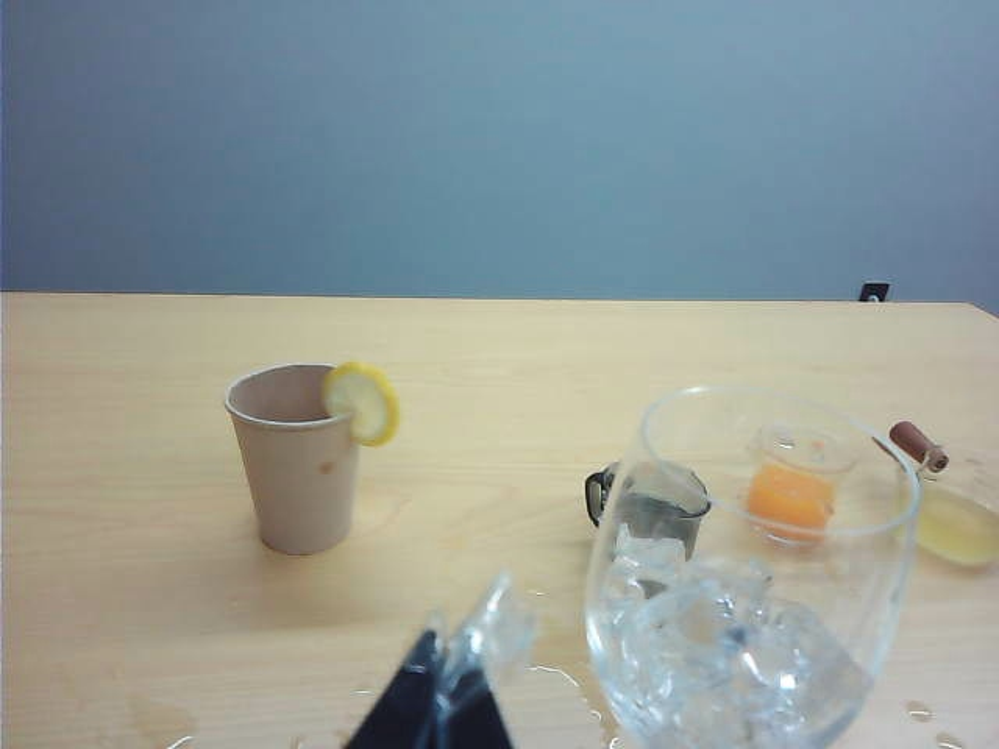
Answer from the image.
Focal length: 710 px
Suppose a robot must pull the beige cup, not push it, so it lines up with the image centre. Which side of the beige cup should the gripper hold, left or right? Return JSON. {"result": "right"}
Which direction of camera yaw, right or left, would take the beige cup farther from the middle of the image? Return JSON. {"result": "right"}
